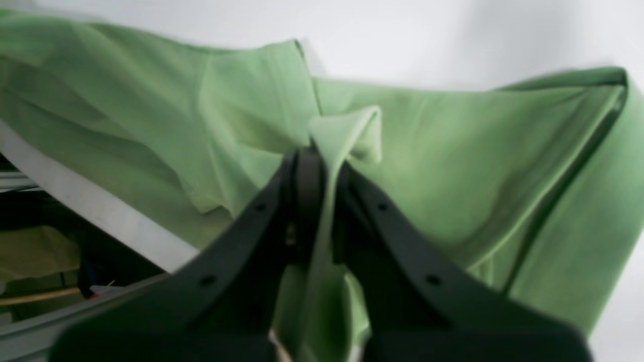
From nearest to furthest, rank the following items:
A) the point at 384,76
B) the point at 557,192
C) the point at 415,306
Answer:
the point at 415,306, the point at 557,192, the point at 384,76

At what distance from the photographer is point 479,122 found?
0.465 feet

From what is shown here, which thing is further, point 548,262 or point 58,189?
point 58,189

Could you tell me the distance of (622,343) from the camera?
139mm

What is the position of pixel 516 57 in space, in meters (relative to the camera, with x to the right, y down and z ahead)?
(0.111, -0.071, 0.156)

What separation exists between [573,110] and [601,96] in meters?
0.016

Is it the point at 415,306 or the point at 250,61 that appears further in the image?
the point at 250,61

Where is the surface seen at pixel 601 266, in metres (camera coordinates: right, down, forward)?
(0.135, 0.041, 0.132)

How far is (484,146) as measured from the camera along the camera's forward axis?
0.141 metres

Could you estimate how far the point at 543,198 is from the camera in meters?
0.136

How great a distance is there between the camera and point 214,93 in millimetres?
219

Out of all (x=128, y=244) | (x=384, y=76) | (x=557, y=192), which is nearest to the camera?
(x=557, y=192)

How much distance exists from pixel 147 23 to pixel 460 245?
34.3 centimetres

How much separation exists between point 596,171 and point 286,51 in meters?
0.196

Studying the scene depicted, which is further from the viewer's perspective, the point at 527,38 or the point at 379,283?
the point at 527,38

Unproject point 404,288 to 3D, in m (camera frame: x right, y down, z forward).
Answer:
(0.018, 0.024, 0.061)

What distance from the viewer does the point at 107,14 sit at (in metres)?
0.301

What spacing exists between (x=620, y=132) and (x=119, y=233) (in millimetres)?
386

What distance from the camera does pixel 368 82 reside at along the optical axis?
18.8 cm

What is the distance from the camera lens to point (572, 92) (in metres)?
0.140

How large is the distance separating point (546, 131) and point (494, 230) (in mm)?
55

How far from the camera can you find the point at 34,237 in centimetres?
75.7

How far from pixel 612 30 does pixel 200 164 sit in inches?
10.20
